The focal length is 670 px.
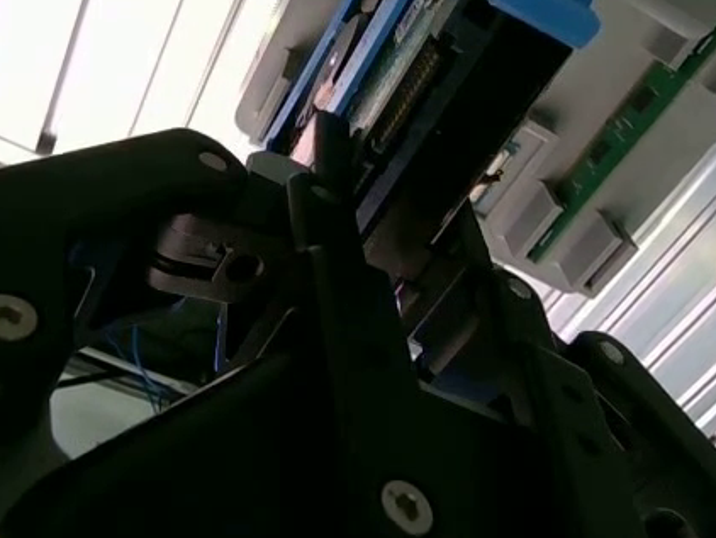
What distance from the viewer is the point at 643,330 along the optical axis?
391mm

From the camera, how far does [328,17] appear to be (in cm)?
28.6

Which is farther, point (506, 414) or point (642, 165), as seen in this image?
point (642, 165)

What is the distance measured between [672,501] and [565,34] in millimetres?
76

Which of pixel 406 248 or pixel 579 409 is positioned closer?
pixel 579 409

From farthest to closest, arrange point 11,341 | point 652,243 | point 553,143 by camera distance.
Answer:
point 652,243 → point 553,143 → point 11,341

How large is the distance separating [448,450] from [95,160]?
6.5 cm

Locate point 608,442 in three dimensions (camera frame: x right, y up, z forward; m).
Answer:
(0.033, -0.023, 0.091)

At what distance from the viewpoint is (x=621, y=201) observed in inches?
13.27

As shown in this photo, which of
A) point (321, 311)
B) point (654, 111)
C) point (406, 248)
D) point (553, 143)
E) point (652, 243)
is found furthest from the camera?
point (652, 243)

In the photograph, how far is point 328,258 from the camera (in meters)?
0.099

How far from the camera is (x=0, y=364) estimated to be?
6.5 cm

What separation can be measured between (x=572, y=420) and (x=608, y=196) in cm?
26.8

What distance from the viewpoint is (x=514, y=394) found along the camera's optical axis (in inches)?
3.88

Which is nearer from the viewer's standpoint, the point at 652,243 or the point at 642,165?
the point at 642,165

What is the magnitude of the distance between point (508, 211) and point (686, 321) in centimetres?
13.7

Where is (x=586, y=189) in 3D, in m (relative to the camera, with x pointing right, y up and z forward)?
(0.104, 0.037, 0.309)

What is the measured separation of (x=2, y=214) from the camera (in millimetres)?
81

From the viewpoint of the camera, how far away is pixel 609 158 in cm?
30.1

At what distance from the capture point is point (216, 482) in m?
0.068

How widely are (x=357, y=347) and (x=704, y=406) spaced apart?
1.337 ft

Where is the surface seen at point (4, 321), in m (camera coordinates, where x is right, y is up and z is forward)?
(-0.037, -0.006, 0.069)

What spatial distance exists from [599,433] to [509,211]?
0.822ft
